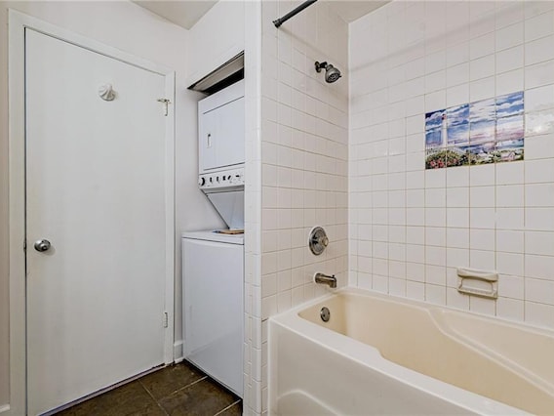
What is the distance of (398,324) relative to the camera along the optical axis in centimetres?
160

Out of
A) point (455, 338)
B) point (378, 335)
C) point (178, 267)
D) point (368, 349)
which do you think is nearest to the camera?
point (368, 349)

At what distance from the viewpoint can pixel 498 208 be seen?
4.48ft

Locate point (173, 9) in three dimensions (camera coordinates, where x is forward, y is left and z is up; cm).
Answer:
(194, 71, 137)

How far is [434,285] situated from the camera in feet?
5.19

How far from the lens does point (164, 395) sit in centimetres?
168

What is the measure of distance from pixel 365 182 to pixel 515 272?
0.96m

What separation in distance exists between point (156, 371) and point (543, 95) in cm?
275

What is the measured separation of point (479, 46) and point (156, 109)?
2.02m

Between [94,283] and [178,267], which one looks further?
[178,267]

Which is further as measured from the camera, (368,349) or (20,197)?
(20,197)

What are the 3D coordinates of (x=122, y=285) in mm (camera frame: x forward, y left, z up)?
(1824, 990, -499)

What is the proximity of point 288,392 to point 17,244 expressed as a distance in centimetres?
156

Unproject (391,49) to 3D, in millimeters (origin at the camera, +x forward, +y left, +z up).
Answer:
(1777, -760, 1046)

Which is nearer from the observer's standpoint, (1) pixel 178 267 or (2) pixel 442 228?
(2) pixel 442 228

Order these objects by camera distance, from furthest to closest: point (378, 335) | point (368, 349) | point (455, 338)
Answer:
1. point (378, 335)
2. point (455, 338)
3. point (368, 349)

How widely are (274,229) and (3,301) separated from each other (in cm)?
140

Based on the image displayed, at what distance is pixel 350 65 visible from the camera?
78.8 inches

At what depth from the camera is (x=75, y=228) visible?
5.44 feet

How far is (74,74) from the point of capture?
165 cm

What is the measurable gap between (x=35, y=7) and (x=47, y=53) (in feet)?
0.77

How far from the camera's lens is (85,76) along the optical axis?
168cm

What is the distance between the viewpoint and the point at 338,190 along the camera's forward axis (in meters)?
1.90
